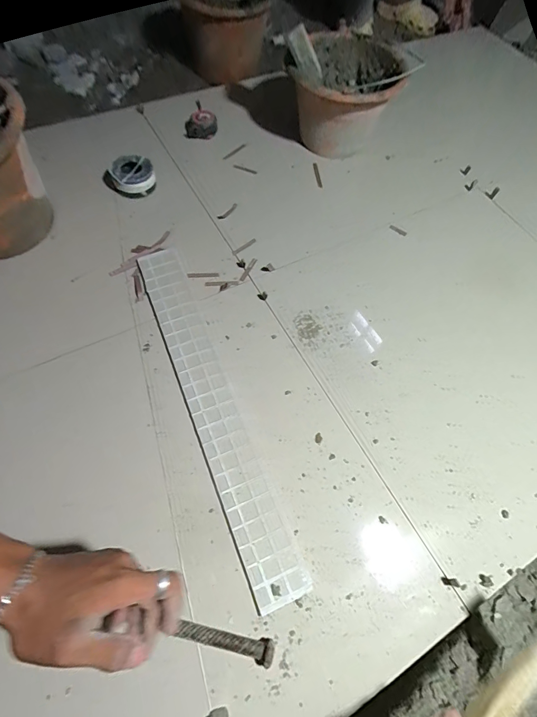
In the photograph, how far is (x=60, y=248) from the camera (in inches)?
26.49

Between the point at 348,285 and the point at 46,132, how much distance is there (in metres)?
0.72

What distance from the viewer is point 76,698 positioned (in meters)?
0.40

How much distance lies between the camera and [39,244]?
0.64 meters

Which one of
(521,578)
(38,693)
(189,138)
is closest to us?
(38,693)

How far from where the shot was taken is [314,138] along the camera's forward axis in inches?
30.33

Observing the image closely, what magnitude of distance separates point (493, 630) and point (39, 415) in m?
0.74

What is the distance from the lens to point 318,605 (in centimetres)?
45.0

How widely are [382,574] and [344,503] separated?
9.7 cm

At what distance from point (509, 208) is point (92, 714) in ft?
3.56

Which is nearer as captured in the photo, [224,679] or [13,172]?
[224,679]

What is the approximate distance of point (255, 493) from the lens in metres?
0.49

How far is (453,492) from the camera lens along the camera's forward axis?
1.707 ft

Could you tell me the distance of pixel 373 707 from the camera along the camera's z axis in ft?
1.45

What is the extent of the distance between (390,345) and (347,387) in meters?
0.12

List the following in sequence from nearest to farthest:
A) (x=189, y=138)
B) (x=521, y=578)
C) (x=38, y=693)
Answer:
(x=38, y=693) → (x=521, y=578) → (x=189, y=138)

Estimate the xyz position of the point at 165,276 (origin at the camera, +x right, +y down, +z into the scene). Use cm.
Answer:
(-18.5, -14.8, 63.7)

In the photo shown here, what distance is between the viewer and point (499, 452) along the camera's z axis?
0.55 meters

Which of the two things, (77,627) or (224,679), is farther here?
(224,679)

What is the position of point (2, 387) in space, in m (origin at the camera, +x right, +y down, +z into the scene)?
(-0.416, 0.045, 0.551)

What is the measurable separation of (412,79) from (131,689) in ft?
5.93

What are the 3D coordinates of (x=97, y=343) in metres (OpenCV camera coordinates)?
(-0.272, -0.023, 0.562)

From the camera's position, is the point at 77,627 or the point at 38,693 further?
the point at 38,693
